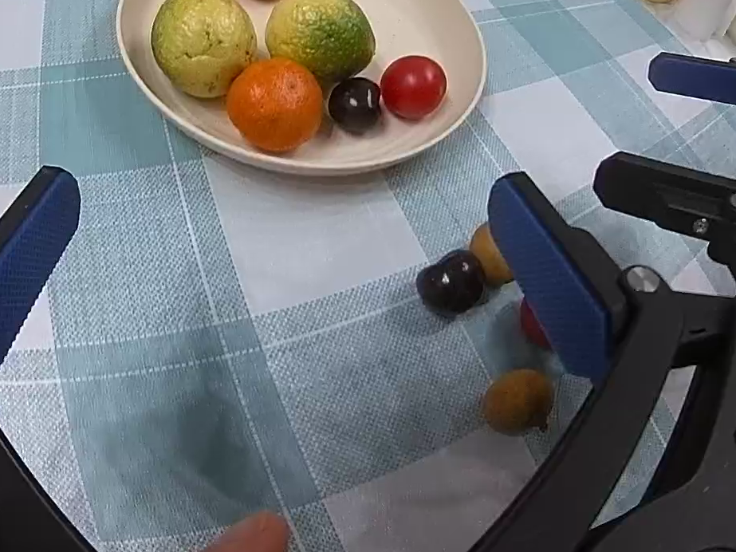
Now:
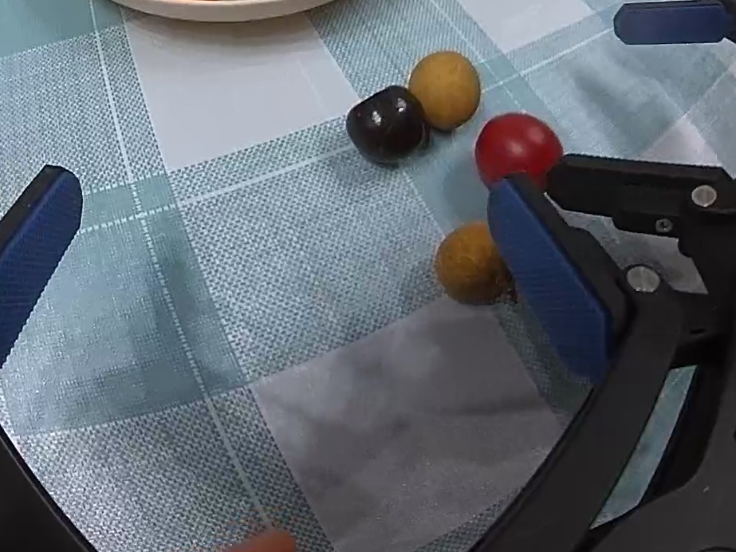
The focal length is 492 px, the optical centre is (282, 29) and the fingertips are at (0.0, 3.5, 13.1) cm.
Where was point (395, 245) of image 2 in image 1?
[449, 384]
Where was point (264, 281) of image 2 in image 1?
[338, 416]
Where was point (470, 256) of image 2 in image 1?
[517, 401]
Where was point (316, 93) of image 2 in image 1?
[386, 243]
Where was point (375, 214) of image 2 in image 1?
[434, 359]
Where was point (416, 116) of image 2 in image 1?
[478, 275]
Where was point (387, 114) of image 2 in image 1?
[453, 275]
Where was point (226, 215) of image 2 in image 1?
[306, 358]
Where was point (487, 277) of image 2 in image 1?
[528, 417]
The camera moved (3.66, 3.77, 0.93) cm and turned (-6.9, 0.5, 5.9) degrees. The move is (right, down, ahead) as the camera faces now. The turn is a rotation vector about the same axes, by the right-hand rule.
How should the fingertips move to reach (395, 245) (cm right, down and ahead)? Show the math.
Same point in image 1: (449, 384)
Lens distortion: too large to triangulate
Estimated depth ~ 14.5 cm
Right of the camera ~ 3.7 cm
Down from the camera ~ 7.0 cm
From the fingertips = (right, down, depth) - fingertips = (3.7, 7.0, 14.5) - (0.0, 3.5, 13.1) = (3.7, 3.5, 1.4) cm
Between the fingers? no
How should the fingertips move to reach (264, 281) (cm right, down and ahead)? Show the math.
Same point in image 1: (338, 416)
Lens distortion: too large to triangulate
Estimated depth ~ 13.6 cm
Right of the camera ~ -0.5 cm
Down from the camera ~ 7.7 cm
From the fingertips = (right, down, depth) - fingertips = (-0.5, 7.7, 13.6) - (0.0, 3.5, 13.1) = (-0.5, 4.2, 0.5) cm
Between the fingers? no
